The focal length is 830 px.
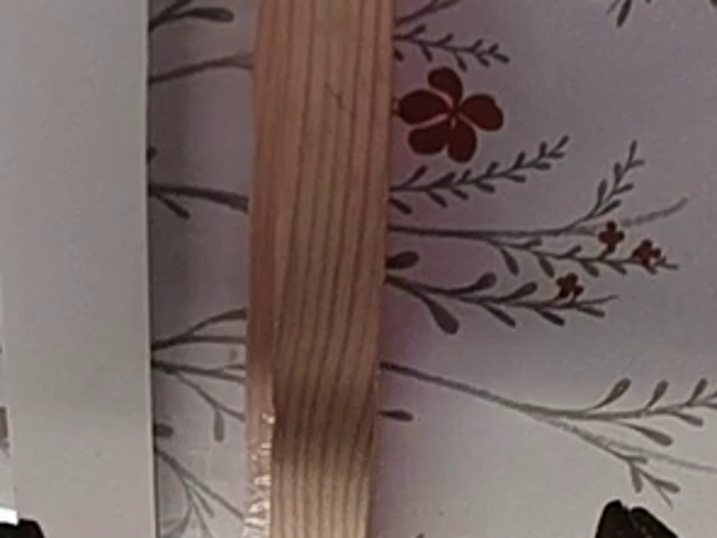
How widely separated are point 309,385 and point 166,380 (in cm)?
3.1

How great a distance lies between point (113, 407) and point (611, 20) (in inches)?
4.07

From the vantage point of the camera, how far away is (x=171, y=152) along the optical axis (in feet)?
0.420

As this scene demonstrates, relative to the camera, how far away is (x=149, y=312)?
0.134m

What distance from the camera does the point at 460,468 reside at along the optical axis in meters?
0.136

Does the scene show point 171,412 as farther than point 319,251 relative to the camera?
Yes

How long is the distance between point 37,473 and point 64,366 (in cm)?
2.3

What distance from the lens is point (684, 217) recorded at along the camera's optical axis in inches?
4.92

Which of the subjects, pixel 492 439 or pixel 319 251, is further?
pixel 492 439

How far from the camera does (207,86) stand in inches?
4.94

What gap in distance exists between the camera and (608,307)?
5.07 inches

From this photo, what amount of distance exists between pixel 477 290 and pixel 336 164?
0.034 meters

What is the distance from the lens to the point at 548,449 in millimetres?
134

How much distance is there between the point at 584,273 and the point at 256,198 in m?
0.052

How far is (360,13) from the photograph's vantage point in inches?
4.13

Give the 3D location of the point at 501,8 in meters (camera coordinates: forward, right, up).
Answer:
(0.120, 0.022, 0.039)

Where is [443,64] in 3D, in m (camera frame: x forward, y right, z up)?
(0.123, 0.013, 0.031)

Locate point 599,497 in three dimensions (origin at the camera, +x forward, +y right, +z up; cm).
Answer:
(13.6, 4.1, -4.0)

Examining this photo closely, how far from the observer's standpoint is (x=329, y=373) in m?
0.116

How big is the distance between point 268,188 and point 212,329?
31 mm
